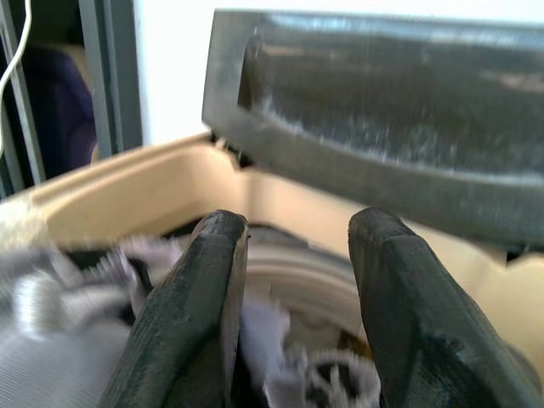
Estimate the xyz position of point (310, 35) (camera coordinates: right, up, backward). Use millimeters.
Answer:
(37, 155, -322)

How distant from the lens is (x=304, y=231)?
0.392m

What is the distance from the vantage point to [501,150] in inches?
10.51

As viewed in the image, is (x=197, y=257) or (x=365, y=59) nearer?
(x=197, y=257)

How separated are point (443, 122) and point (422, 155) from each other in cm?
3.2

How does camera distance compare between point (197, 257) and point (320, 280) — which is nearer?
point (197, 257)

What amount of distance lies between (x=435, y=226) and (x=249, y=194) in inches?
8.04

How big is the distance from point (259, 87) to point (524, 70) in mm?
233

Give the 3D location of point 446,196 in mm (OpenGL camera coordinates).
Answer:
(149, 2, -287)

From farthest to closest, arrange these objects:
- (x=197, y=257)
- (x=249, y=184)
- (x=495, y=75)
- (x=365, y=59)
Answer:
1. (x=249, y=184)
2. (x=365, y=59)
3. (x=495, y=75)
4. (x=197, y=257)

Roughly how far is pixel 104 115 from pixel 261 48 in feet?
1.708

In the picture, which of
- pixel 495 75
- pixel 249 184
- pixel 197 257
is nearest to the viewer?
pixel 197 257

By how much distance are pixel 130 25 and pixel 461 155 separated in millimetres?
689

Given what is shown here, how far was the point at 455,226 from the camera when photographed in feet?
0.944

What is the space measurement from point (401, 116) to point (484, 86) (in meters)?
0.066

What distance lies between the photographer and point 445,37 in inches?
10.41

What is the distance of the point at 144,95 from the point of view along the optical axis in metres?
0.720

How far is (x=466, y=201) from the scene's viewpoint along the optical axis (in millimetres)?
280

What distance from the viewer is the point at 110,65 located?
28.15 inches

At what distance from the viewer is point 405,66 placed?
11.34 inches

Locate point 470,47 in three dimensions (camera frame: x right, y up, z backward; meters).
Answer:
(0.152, 0.116, -0.257)

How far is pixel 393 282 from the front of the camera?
0.067 meters

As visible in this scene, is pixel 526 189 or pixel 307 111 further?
pixel 307 111
